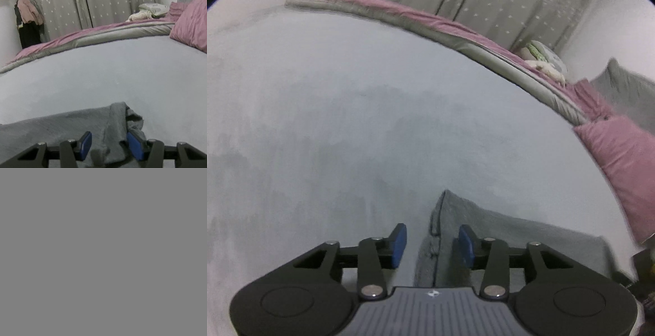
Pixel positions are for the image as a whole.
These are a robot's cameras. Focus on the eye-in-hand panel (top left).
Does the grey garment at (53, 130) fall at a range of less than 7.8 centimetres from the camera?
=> no
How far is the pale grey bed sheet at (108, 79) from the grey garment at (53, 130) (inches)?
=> 8.7 inches
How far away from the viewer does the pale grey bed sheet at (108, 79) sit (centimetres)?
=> 37.7 centimetres
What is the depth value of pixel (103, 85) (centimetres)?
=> 35.0 centimetres
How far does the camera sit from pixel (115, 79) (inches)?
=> 14.5 inches
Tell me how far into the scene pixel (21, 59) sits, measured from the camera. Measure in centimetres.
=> 111.8 centimetres
